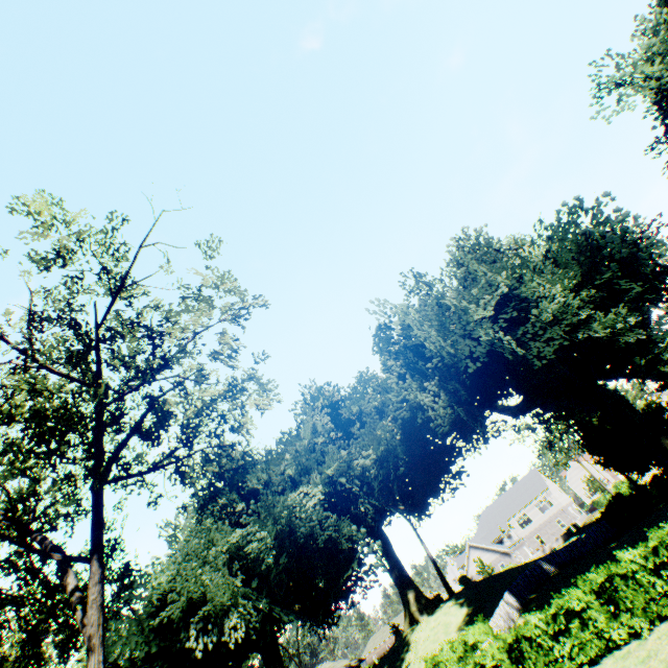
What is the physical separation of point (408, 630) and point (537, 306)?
125 feet

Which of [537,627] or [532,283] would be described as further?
[532,283]

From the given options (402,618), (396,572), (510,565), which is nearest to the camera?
(396,572)

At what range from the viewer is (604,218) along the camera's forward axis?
23391mm

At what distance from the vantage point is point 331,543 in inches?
1131

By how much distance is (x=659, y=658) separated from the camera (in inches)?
381

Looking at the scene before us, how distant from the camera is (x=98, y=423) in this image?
43.4 feet

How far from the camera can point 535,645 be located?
13.5 meters

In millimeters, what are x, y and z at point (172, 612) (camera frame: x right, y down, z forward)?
(-12100, 20872, 25062)

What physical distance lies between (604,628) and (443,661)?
45.8 ft

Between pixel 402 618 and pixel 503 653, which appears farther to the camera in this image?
pixel 402 618

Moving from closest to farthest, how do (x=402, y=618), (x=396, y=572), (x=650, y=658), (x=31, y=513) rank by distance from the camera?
(x=650, y=658)
(x=31, y=513)
(x=396, y=572)
(x=402, y=618)

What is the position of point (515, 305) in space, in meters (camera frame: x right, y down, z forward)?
(11.44, -1.81, 21.09)

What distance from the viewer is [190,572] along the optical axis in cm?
2539

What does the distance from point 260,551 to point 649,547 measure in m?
28.8

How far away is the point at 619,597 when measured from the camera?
39.7ft

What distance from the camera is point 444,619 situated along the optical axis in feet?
108

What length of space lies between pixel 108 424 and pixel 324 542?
22497 mm

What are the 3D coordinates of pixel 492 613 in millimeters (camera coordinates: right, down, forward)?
(13034, 23014, 27531)

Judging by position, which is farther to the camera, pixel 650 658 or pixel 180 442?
pixel 180 442

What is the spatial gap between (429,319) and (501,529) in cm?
5906

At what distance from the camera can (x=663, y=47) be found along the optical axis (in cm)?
1861

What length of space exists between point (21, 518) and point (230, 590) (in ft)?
55.5
